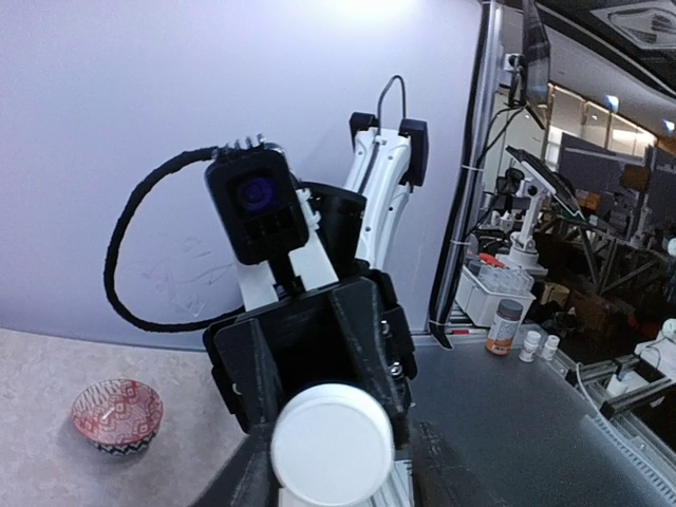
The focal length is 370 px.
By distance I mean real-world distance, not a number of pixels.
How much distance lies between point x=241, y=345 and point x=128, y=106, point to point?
22.2 inches

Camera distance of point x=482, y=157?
25.5 inches

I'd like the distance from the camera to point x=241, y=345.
5.7 inches

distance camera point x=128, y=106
20.5 inches

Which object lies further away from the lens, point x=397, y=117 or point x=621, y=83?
point x=621, y=83

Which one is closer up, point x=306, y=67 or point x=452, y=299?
point x=306, y=67

